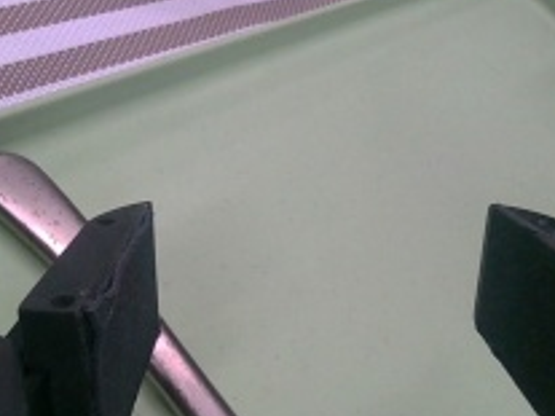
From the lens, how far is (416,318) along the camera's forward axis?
0.19 metres

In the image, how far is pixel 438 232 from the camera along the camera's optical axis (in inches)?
8.61

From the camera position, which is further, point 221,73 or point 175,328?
point 221,73

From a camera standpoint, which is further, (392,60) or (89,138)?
(392,60)

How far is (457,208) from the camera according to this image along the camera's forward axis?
0.757ft

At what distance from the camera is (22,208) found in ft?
0.48

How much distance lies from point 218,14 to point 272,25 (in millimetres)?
26

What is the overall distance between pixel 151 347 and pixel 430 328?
0.389ft

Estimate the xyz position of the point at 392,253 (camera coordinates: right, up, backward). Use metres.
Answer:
(0.040, -0.016, -0.203)

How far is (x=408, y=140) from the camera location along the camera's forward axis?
24.0 centimetres

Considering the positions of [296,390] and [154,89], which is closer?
[296,390]

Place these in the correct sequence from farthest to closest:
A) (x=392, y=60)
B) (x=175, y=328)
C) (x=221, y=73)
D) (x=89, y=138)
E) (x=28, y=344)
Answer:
(x=392, y=60)
(x=221, y=73)
(x=89, y=138)
(x=175, y=328)
(x=28, y=344)

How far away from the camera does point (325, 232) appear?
195mm

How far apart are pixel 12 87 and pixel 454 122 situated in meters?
0.18

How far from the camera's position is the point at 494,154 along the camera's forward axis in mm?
262

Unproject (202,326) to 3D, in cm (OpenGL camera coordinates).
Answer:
(-2.1, -3.2, -15.7)

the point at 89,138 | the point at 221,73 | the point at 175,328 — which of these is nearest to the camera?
the point at 175,328

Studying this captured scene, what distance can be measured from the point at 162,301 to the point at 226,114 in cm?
7.7

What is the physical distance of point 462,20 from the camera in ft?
1.03

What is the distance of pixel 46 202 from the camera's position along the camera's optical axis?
0.497 feet

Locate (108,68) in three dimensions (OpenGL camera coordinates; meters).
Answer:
(-0.057, 0.047, -0.196)

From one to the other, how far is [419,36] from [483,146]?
0.07 metres

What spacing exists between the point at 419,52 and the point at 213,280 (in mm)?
170
